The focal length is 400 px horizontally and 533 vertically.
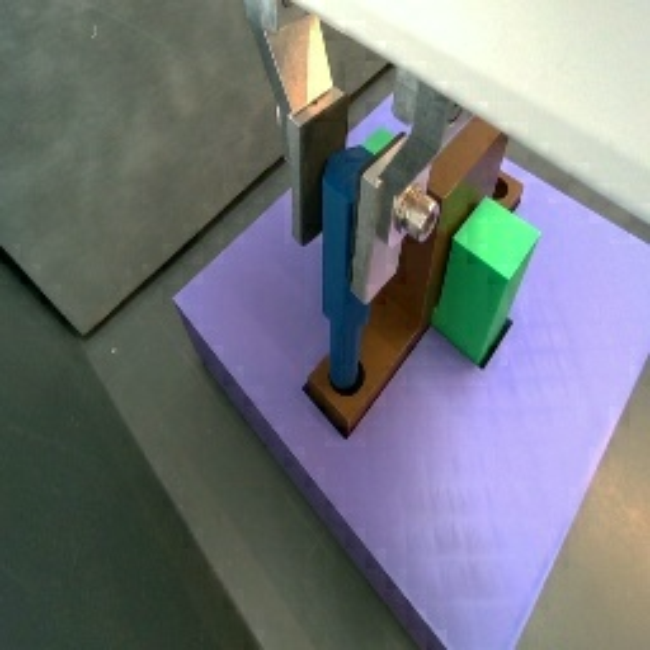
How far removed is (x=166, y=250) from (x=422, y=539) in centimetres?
26.7

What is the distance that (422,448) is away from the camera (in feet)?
0.665

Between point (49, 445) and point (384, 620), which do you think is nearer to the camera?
point (49, 445)

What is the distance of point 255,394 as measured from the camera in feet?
0.731

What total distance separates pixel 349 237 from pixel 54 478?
0.503 ft

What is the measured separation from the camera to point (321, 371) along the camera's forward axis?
215 mm

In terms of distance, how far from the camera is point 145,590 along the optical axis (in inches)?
6.90

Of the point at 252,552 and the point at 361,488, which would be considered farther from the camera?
the point at 252,552

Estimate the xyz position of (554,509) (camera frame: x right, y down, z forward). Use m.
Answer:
(0.112, 0.064, 0.185)

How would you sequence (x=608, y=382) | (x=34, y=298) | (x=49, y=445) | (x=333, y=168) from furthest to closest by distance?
(x=34, y=298) → (x=608, y=382) → (x=49, y=445) → (x=333, y=168)

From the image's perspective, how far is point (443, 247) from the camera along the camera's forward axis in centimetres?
19.2

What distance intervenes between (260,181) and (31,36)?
189 millimetres

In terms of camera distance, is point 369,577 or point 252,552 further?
point 252,552

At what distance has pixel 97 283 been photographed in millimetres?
314

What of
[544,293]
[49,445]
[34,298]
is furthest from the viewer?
[34,298]

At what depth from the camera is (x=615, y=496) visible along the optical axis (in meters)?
0.236

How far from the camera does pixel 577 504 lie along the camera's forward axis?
186 mm

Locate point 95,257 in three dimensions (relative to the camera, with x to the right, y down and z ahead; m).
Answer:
(-0.176, -0.042, 0.313)

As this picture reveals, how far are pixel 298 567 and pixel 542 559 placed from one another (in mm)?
127

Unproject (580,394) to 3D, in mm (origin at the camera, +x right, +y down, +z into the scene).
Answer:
(140, 27, 209)

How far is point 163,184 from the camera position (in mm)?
336

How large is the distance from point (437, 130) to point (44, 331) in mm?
284

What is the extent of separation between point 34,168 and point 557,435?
0.368 m
